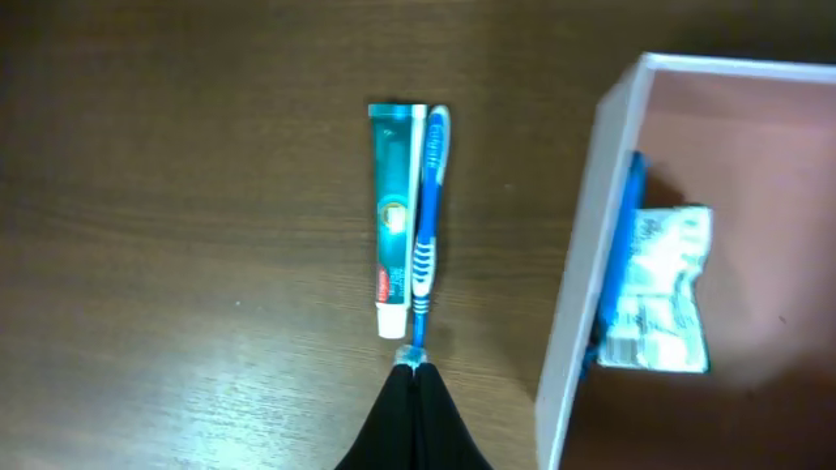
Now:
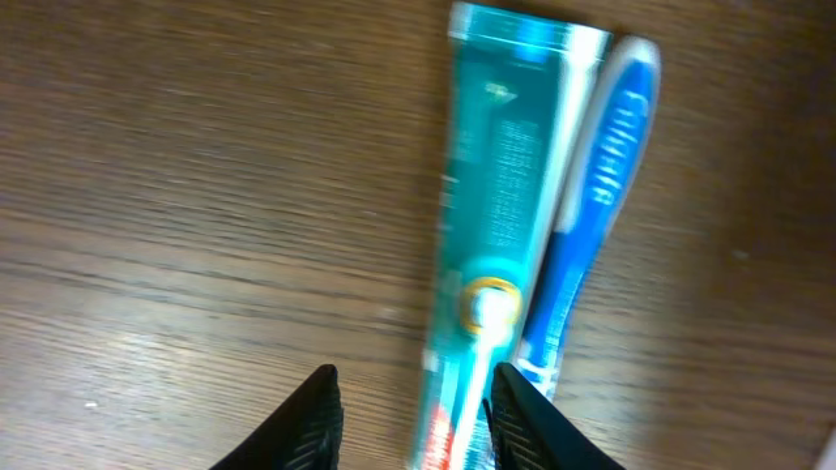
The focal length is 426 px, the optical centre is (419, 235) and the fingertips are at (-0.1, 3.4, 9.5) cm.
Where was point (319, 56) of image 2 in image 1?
[327, 131]
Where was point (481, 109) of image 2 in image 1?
[383, 139]
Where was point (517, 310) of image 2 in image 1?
[409, 218]
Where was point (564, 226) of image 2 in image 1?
[423, 180]
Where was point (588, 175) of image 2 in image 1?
[426, 158]
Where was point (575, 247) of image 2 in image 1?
[429, 189]
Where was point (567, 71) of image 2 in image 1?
[414, 121]
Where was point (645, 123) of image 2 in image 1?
[444, 135]
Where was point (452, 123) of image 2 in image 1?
[373, 147]
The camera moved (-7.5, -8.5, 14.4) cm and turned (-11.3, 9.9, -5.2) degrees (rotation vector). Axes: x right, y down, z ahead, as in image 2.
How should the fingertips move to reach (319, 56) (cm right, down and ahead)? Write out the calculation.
Match in image 1: (327, 131)
Lens distortion: small
Corrected for the turn = (327, 131) rotated by (11.3, -9.9, 5.2) degrees = (251, 14)
Shift in x = 251 - 319 = -68 px
Pixels from centre = 251 - 419 = -168 px
Depth = (focal length * move right - pixels from centre * move ahead) / shift = (426 * (-7.5) - (-168) * 14.4) / (-68) = (-3195 - (-2419.2)) / (-68) = -775.8 / (-68) = 11.4 cm
Right of the camera = (x - centre x) * depth / focal length = (319 - 419) * 11.4 / 426 = -2.7 cm
Down from the camera = (y - centre y) * depth / focal length = (56 - 235) * 11.4 / 426 = -4.8 cm
Offset = (right, down, depth) - fingertips = (-2.7, -4.8, 11.4) - (-0.1, 3.4, 9.5) = (-2.6, -8.2, 1.9) cm
Between the fingers? no
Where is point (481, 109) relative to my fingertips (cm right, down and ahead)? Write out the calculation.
Match in image 1: (383, 139)
Lens distortion: small
Corrected for the turn = (383, 139) rotated by (11.3, -9.9, 5.2) degrees = (316, 34)
Shift in x = 316 - 481 = -165 px
Pixels from centre = 316 - 419 = -103 px
Depth = (focal length * move right - pixels from centre * move ahead) / shift = (426 * (-7.5) - (-103) * 14.4) / (-165) = (-3195 - (-1483.2)) / (-165) = -1711.8 / (-165) = 10.4 cm
Right of the camera = (x - centre x) * depth / focal length = (481 - 419) * 10.4 / 426 = 1.5 cm
Down from the camera = (y - centre y) * depth / focal length = (109 - 235) * 10.4 / 426 = -3.1 cm
Offset = (right, down, depth) - fingertips = (1.5, -3.1, 10.4) - (-0.1, 3.4, 9.5) = (1.6, -6.5, 0.9) cm
Between the fingers? no
